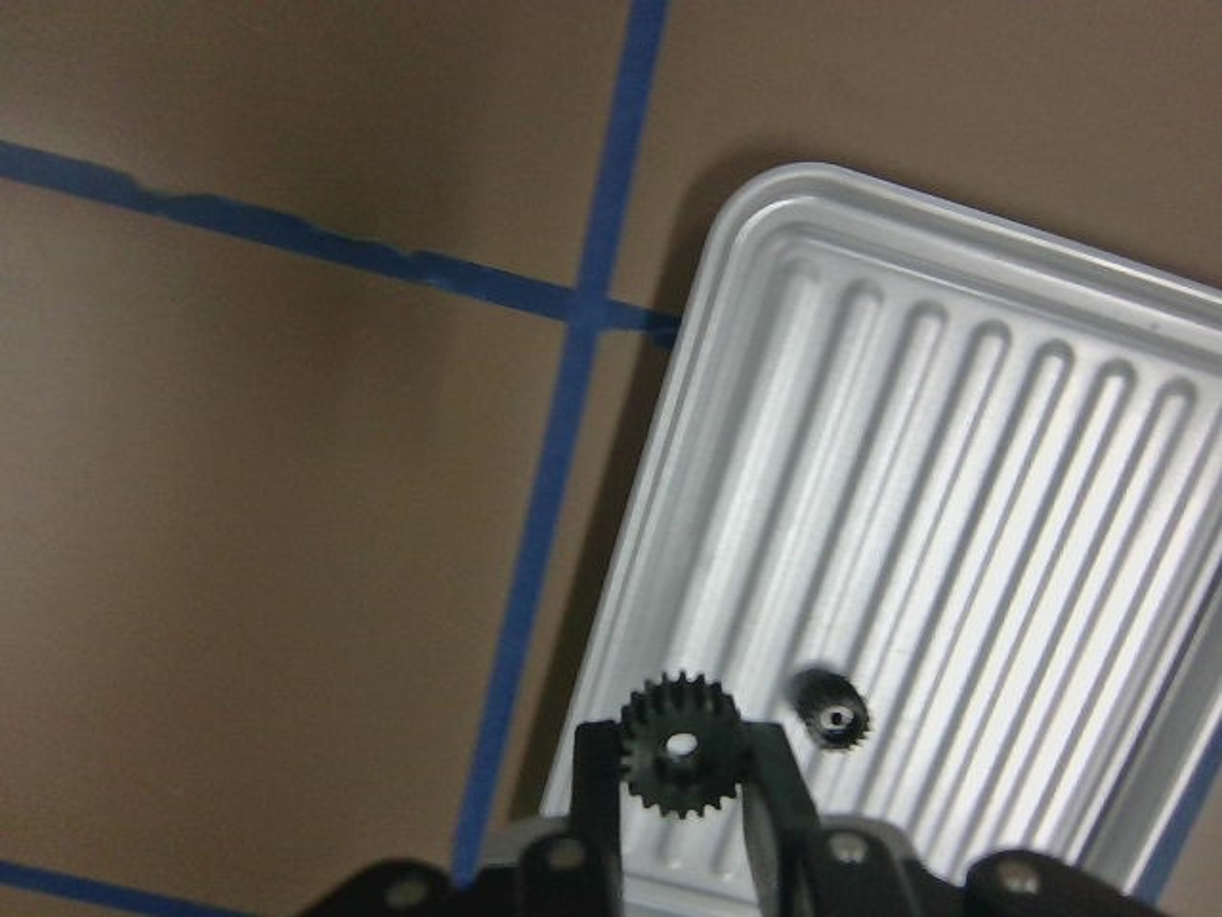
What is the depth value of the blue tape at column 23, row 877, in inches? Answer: About 12.2 inches
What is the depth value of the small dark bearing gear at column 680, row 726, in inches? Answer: About 5.8 inches
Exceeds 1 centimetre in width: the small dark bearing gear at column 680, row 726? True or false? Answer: True
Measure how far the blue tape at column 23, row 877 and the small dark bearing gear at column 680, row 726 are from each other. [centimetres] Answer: About 29.2 centimetres
